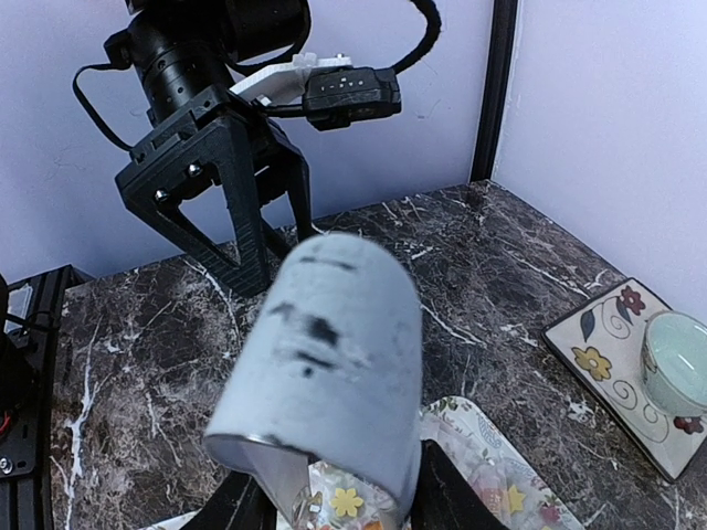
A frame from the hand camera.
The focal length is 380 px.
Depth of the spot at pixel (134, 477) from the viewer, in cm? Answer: 23.8 centimeters
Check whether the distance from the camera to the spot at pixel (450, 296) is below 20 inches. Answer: yep
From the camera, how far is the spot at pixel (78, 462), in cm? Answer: 23.9 centimeters
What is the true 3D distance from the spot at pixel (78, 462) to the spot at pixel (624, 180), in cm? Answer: 71.2 centimeters
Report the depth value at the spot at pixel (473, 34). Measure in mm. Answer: 515 millimeters
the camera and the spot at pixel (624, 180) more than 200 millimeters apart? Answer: yep
